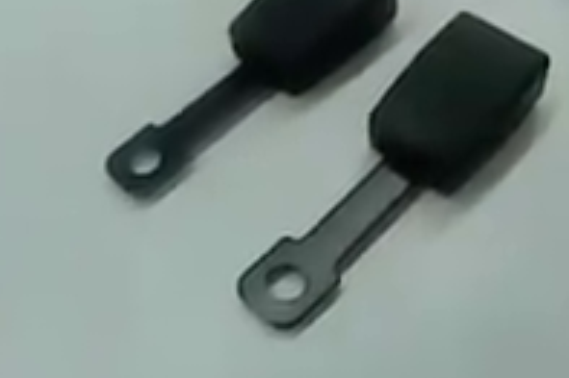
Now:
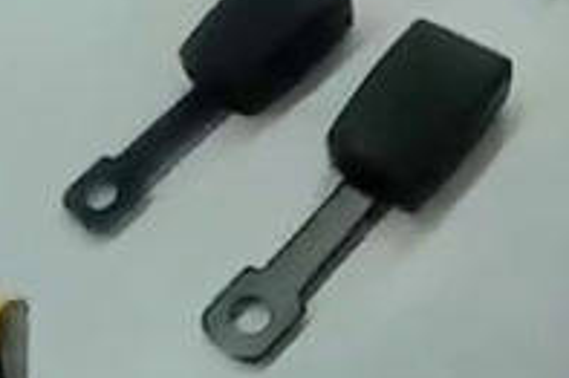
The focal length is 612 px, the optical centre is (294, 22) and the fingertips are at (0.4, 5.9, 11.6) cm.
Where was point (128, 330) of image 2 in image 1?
[162, 293]
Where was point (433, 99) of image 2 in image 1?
[472, 89]
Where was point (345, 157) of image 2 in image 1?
[384, 139]
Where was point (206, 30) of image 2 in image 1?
[254, 11]
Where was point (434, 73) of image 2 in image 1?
[474, 64]
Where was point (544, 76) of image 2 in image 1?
out of view
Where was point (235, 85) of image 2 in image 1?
[281, 65]
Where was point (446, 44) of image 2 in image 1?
[487, 37]
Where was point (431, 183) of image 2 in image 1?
[467, 168]
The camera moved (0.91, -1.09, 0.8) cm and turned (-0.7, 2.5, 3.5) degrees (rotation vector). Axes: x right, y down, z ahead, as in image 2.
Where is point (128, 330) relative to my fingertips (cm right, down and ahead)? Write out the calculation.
Match in image 1: (162, 293)
Lens distortion: too large to triangulate
Estimated depth ≈ 19.0 cm
Right of the camera ≈ -5.8 cm
Down from the camera ≈ 10.8 cm
Offset = (right, down, depth) - fingertips = (-5.8, 10.8, 19.0) - (0.4, 5.9, 11.6) = (-6.2, 4.9, 7.4) cm
Would the fingertips close on that exact spot? no
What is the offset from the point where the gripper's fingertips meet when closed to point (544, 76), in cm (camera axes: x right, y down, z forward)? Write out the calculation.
Match in image 1: out of view, so can't triangulate
Estimated depth ≈ 26.9 cm
Right of the camera ≈ 11.7 cm
Down from the camera ≈ 2.5 cm
Offset = (right, down, depth) - fingertips = (11.7, 2.5, 26.9) - (0.4, 5.9, 11.6) = (11.3, -3.4, 15.3) cm
Would the fingertips close on that exact spot? no
